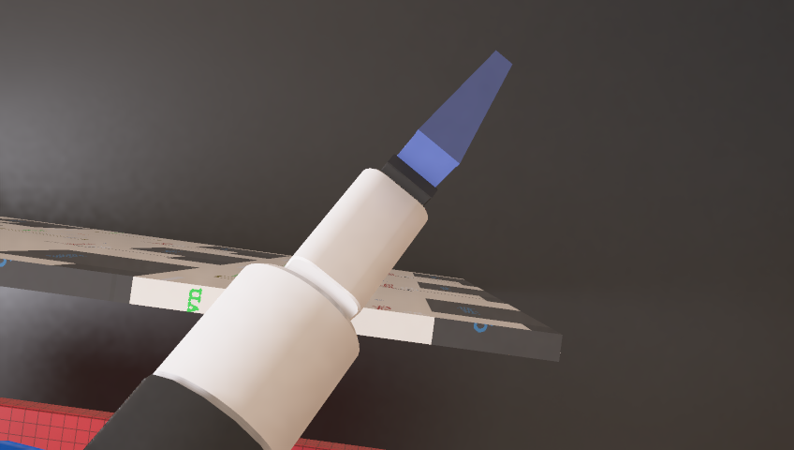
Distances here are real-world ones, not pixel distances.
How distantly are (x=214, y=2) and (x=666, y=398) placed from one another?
1.10 metres

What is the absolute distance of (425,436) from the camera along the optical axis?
62.42 inches

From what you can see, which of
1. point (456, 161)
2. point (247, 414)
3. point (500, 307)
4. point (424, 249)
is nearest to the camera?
point (247, 414)

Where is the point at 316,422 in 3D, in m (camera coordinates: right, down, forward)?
(-0.148, 0.360, 1.586)

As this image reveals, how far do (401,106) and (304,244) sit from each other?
4.175 ft

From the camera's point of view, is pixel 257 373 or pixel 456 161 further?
pixel 456 161

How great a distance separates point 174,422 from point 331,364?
2.62 inches

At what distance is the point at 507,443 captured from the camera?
158.5 centimetres

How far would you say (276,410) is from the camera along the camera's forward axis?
32.4 centimetres

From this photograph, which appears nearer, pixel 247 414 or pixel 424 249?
pixel 247 414

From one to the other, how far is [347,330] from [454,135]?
0.295 feet

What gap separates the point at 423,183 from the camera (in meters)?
0.36

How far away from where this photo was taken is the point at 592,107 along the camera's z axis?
1.60m

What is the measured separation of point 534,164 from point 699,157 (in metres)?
0.30

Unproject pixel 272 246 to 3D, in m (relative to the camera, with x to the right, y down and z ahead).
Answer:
(-0.229, 0.039, 1.592)

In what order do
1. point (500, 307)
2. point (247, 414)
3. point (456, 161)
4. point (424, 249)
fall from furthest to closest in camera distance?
point (424, 249), point (500, 307), point (456, 161), point (247, 414)

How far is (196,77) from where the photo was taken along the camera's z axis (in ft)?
5.25

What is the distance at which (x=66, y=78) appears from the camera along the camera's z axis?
159.9cm

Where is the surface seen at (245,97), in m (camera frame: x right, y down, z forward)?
(-0.278, -0.235, 1.598)

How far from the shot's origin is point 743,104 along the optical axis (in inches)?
62.88

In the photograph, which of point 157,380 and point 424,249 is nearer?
point 157,380

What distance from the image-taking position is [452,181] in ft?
5.23

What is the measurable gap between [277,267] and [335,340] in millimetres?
37
